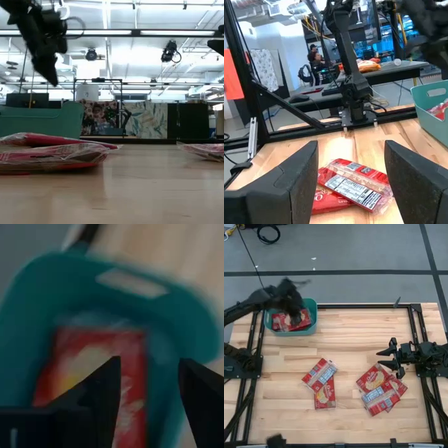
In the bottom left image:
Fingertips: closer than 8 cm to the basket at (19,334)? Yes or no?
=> no
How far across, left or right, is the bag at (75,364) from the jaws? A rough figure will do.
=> left 7 cm
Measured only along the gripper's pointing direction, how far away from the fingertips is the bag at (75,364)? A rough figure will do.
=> 11 cm
